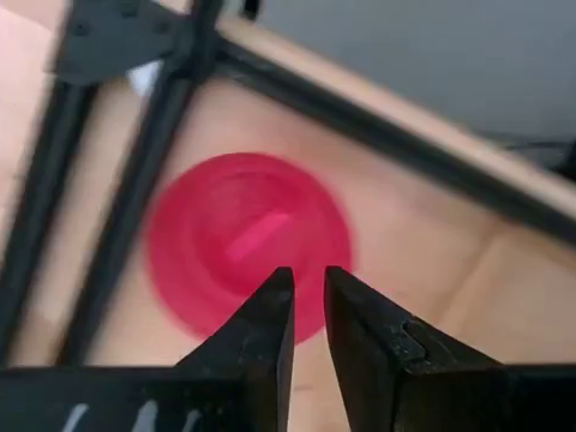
**Question:** Where in the image can you see a pink bowl? If something is missing from the image, reply 'unknown'.
**Answer:** [239, 234]

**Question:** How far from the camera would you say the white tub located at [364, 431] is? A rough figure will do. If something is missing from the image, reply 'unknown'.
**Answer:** unknown

**Question:** Along the viewing direction, how far away is the surface at [42, 353]? A rough figure will do.
**Answer:** 28 centimeters

**Question:** Please give distance of the surface at [246, 108] from the surface at [420, 297]. A rough figure will do.
**Answer:** 18 centimeters

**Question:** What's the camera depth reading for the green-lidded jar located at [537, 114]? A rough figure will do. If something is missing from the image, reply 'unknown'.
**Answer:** unknown

